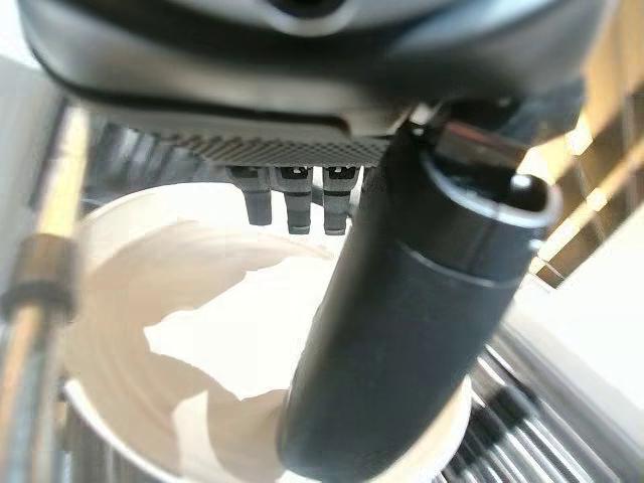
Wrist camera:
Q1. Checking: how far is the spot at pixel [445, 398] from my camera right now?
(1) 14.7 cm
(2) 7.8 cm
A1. 2

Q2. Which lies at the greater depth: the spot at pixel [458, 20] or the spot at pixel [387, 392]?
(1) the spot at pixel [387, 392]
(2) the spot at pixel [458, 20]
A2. 1

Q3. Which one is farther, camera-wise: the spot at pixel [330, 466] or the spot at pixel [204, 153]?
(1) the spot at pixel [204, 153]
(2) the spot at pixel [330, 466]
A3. 2

